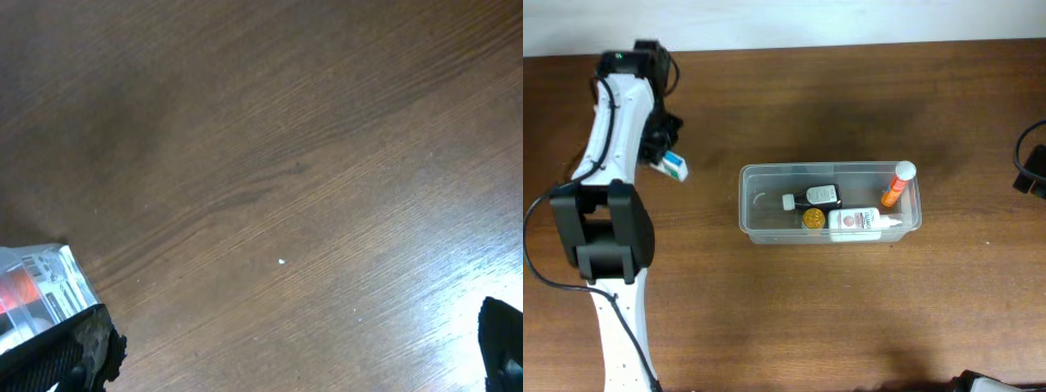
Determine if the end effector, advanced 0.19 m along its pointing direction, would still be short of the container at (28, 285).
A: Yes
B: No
B: No
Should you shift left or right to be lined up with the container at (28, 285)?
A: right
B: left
B: left
